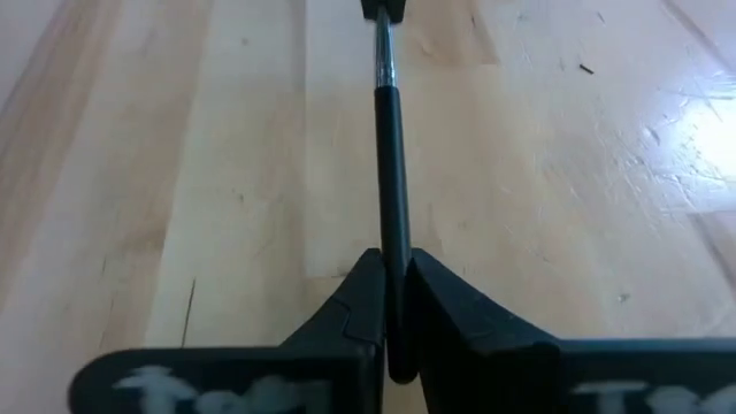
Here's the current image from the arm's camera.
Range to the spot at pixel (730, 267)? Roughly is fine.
0.12 meters

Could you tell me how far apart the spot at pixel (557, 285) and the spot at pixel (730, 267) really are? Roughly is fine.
0.06 meters

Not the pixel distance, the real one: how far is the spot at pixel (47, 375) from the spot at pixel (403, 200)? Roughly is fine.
0.11 meters

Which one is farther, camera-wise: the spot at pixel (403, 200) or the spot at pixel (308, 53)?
the spot at pixel (308, 53)

